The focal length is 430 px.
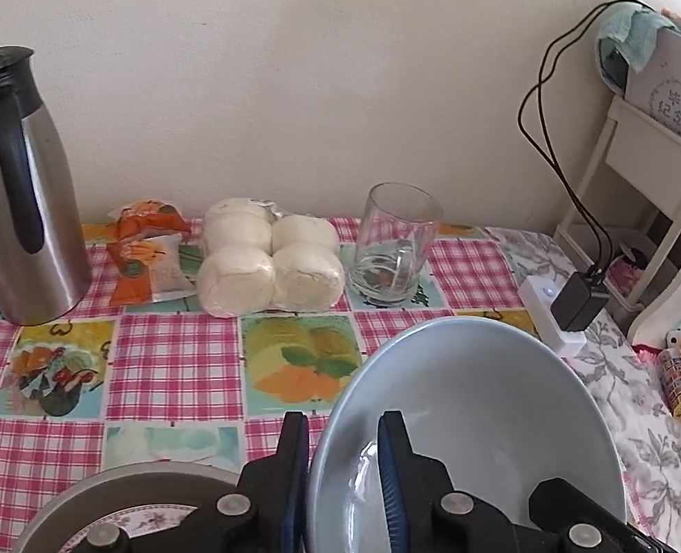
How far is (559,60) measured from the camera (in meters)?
0.530

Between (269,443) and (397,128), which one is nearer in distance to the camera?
(269,443)

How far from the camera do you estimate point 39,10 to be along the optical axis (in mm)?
330

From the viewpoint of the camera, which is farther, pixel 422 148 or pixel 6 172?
pixel 422 148

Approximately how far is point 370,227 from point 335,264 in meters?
0.054

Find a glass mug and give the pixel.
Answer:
(396,249)

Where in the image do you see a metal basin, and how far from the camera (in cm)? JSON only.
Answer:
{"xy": [64, 504], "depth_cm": 20.1}

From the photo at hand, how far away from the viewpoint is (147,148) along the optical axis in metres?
0.496

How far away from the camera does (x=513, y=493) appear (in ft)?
0.440

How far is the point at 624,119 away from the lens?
544mm

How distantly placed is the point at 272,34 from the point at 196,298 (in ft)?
1.065

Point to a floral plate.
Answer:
(175, 522)

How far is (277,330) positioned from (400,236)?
15.3cm

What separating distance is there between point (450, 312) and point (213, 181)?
1.162 ft

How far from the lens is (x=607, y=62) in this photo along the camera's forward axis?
0.517m

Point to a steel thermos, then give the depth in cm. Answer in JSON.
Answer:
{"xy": [16, 193], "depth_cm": 24.9}

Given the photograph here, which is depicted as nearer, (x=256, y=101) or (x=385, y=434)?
(x=385, y=434)

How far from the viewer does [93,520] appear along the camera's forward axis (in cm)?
20.3

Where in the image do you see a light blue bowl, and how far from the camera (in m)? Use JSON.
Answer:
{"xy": [479, 394], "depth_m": 0.139}

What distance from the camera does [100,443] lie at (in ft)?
0.955

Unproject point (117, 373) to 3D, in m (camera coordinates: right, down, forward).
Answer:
(-0.206, 0.086, 0.346)

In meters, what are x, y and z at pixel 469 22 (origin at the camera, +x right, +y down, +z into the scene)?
(0.171, -0.346, 0.479)
